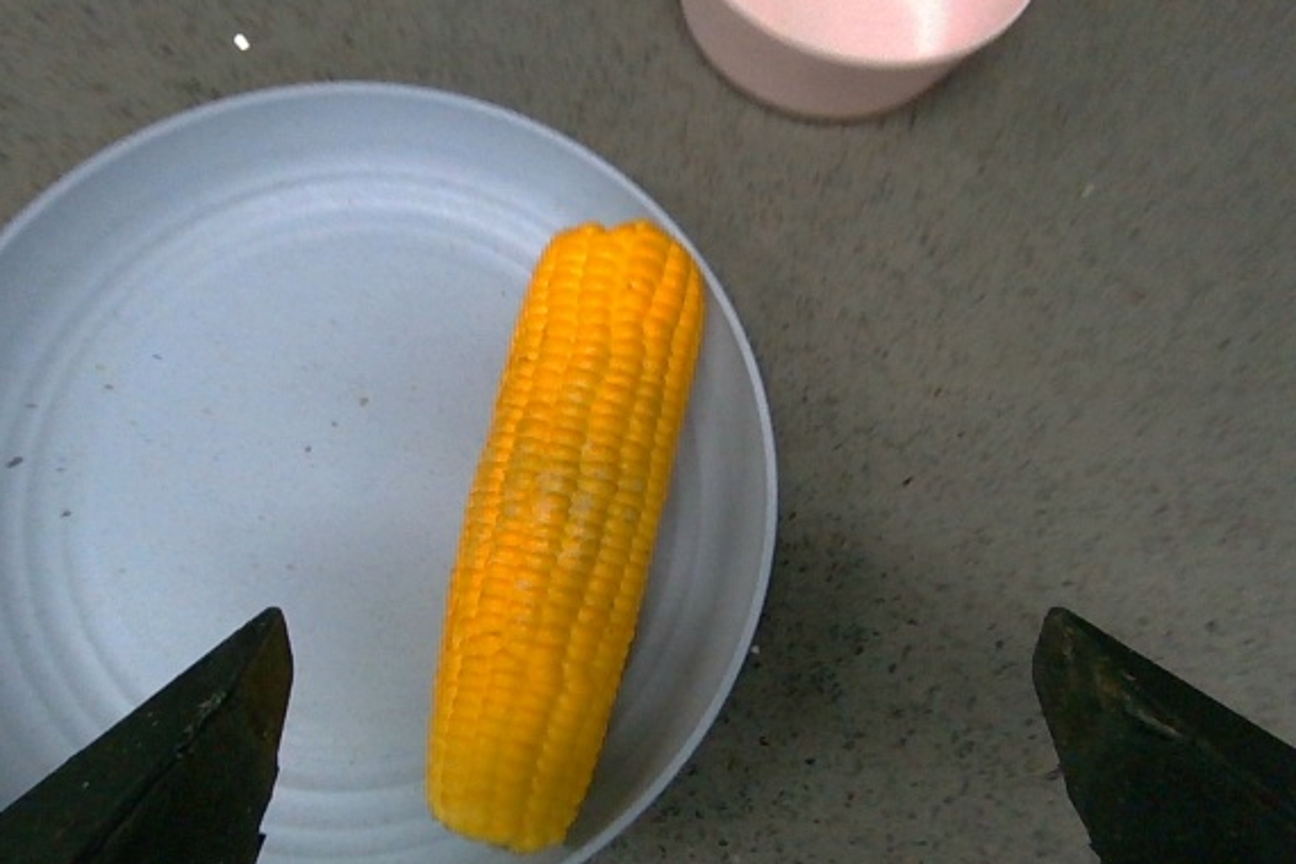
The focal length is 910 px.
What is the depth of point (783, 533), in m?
0.26
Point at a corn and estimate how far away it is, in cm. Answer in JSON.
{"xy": [571, 485], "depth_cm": 20.8}
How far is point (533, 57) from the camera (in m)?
0.30
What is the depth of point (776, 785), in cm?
24.3
